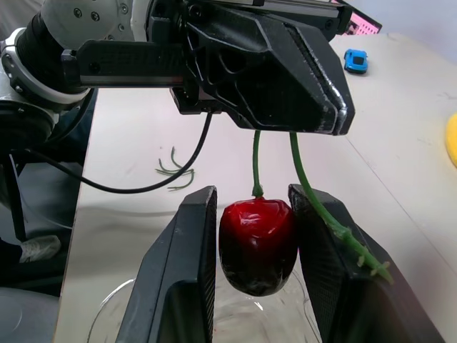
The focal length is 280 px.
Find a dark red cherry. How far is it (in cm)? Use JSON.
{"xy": [257, 247], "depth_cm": 7.5}
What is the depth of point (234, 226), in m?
0.079
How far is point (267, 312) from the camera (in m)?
0.253
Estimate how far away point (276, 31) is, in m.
0.067
